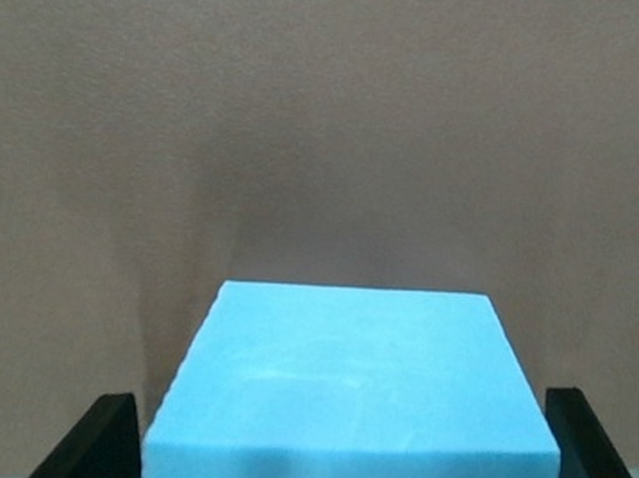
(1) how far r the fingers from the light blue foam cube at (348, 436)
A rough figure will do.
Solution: 6 cm
